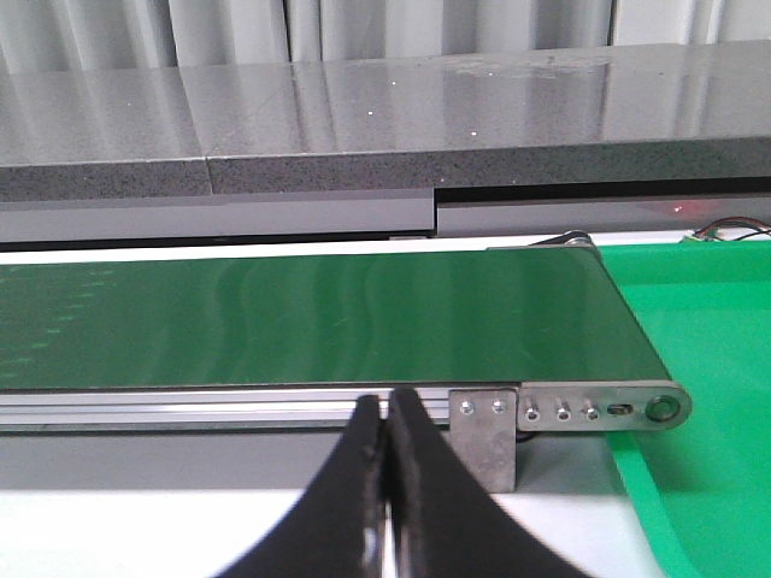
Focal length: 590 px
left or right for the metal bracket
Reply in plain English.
right
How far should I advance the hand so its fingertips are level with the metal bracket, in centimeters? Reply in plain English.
16 cm ahead.
